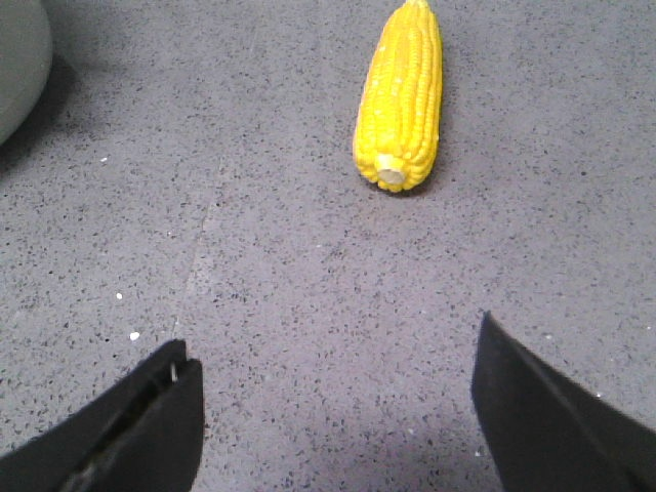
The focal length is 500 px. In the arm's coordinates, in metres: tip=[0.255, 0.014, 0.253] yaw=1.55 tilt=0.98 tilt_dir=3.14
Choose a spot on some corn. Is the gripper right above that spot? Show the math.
Corn: pixel (395, 138)
Going straight down, the gripper lands at: (349, 485)
Gap right in the picture: about 0.034 m
Gap up in the picture: about 0.170 m
Picture right, in the arm's axes = (cos(yaw), sin(yaw)) = (cos(1.55), sin(1.55)) = (0.021, 1.000)
Picture up, in the arm's axes = (-sin(yaw), cos(yaw)) = (-1.000, 0.021)
Move = gap right * picture right + gap up * picture up = 0.034 * (0.021, 1.000) + 0.170 * (-1.000, 0.021) = (-0.169, 0.038) m
New position = tip + move = (0.255, 0.014) + (-0.169, 0.038) = (0.086, 0.052) m
Length of the move = sqrt((-0.169)^2 + 0.038^2) = 0.173 m
Lined up (within 0.02 m)? 0.173 >= 0.02, so no
